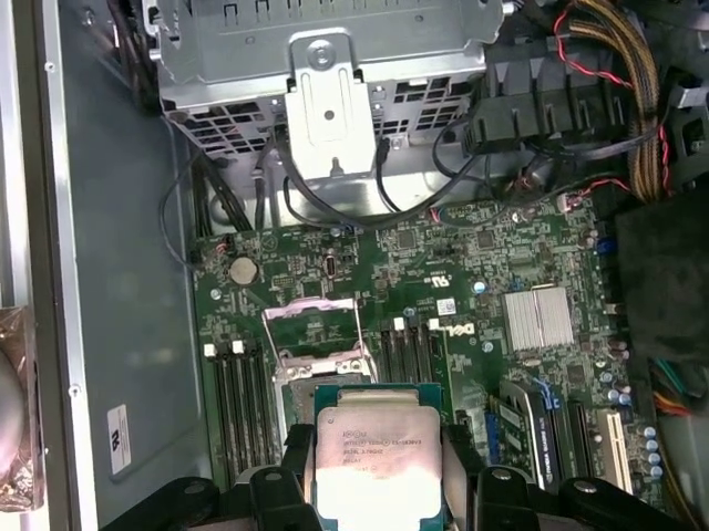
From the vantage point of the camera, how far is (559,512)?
106 millimetres

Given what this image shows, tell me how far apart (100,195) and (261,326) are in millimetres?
148

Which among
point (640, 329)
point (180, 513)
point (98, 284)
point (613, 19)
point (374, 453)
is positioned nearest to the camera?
point (180, 513)

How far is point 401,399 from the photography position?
157 millimetres

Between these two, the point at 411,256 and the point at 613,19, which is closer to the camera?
the point at 613,19

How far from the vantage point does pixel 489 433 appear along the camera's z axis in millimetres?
313

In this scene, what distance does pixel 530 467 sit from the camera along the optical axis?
0.249 meters

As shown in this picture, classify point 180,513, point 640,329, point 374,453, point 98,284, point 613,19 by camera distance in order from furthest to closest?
1. point 640,329
2. point 613,19
3. point 98,284
4. point 374,453
5. point 180,513

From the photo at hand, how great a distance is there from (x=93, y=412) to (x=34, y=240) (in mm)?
78

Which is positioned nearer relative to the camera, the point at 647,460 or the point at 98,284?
the point at 98,284

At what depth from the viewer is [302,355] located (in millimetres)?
323

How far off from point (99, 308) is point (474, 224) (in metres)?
0.247

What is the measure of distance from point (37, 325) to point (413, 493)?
0.532 ft

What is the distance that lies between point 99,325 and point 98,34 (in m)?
0.155

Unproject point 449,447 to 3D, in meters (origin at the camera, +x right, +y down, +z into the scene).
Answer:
(0.031, 0.057, 0.142)

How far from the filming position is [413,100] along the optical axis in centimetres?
28.7

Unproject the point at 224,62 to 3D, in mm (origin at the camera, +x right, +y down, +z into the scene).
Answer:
(-75, -122, 256)

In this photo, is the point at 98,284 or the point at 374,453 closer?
the point at 374,453

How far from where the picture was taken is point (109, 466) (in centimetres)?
20.2

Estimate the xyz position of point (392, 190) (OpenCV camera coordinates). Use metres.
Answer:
(0.032, -0.062, 0.343)

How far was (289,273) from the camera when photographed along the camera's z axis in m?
0.328

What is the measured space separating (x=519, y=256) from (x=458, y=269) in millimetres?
46

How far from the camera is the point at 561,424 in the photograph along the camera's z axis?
1.018 feet
